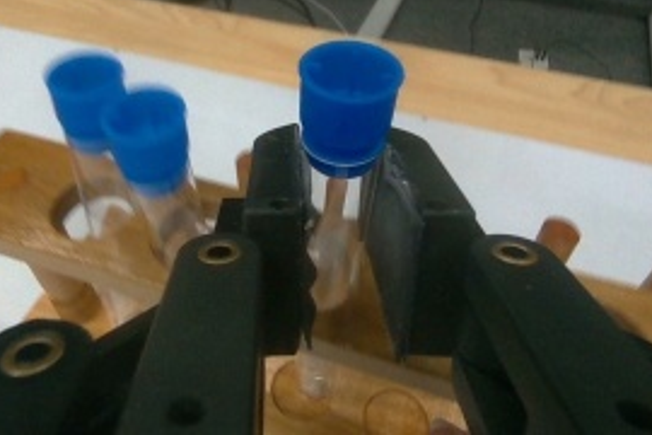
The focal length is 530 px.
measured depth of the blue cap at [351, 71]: 7 centimeters.
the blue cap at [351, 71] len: 2 centimeters.
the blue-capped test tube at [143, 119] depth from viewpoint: 10 centimeters.
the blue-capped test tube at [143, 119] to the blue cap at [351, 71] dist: 5 centimeters.
